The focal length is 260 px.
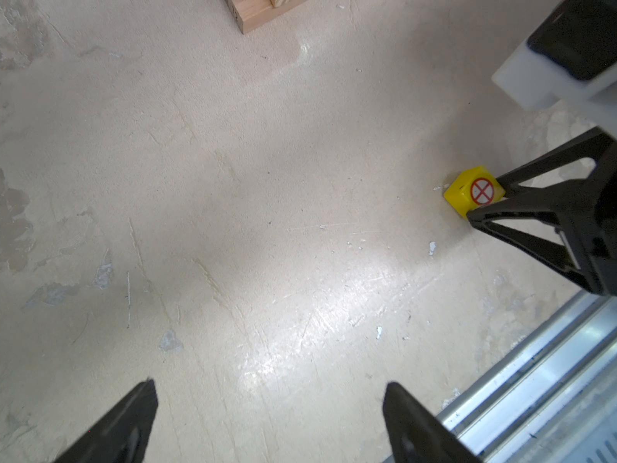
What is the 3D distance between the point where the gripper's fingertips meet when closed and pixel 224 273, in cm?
12.0

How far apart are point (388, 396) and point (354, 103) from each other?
0.201 meters

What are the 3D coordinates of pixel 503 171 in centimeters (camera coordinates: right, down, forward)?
(17.0, -5.0, 25.7)

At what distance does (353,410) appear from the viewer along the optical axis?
0.225 meters

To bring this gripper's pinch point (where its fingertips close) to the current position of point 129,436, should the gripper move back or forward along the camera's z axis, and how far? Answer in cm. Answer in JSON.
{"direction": "back", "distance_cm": 3.2}

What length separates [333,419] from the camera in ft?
0.725

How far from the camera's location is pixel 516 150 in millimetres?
260

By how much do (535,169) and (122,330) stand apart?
0.323 meters

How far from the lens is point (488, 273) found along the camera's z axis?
0.831ft

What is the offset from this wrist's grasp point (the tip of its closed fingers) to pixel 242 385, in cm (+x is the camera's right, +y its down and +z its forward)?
(-3.8, 6.6, 11.0)

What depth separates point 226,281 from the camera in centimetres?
20.1

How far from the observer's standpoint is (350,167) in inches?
8.85

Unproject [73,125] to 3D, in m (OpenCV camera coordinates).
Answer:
(-0.182, -0.077, 0.174)

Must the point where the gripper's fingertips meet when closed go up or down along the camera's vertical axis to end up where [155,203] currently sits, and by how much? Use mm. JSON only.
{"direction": "up", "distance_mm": 69}

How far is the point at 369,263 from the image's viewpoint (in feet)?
0.749

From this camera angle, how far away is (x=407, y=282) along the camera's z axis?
0.775 feet

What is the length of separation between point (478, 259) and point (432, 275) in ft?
0.147

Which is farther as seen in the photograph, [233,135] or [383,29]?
[383,29]

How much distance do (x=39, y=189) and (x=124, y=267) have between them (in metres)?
0.085

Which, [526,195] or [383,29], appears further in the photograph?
[383,29]

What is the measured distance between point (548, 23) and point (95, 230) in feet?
0.931

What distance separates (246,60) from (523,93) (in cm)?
18.1

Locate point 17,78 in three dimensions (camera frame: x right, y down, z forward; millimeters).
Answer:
(-223, -111, 164)

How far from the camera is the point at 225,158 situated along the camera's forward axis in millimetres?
201

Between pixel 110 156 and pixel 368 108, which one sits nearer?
pixel 110 156
